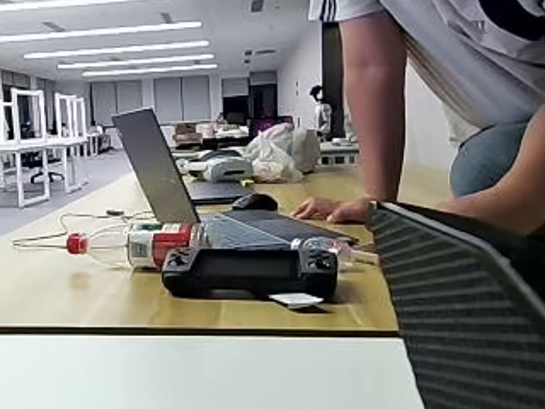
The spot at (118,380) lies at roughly 39.6 cm from the camera.
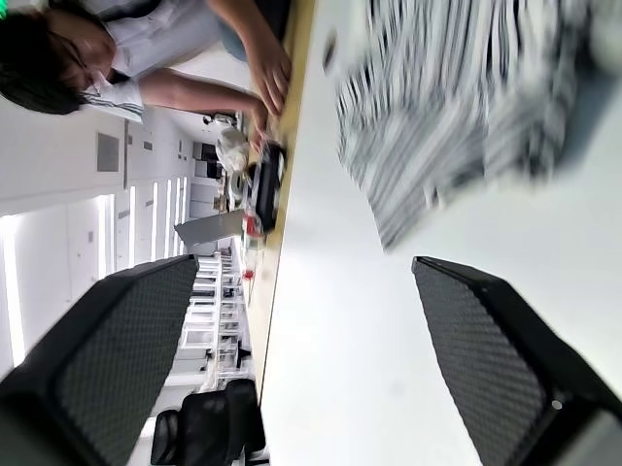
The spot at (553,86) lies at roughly 11.6 cm from the camera.
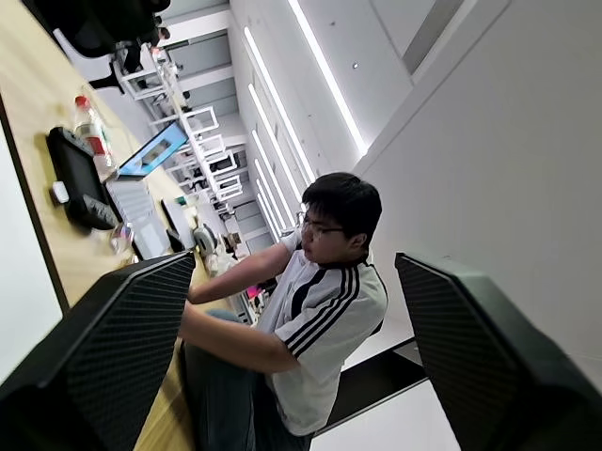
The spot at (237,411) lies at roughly 65.8 cm from the camera.
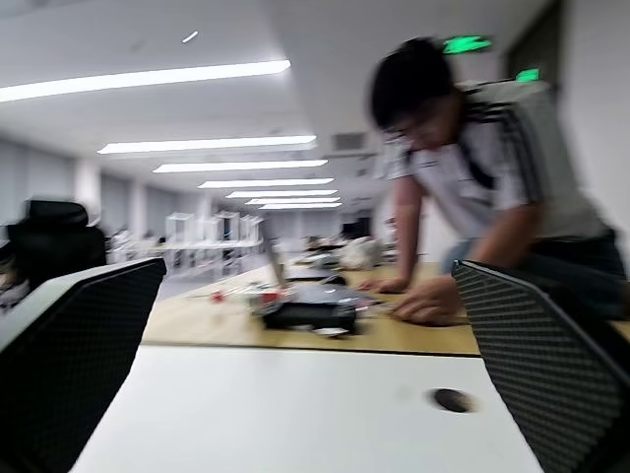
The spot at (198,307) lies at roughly 75.8 cm from the camera.
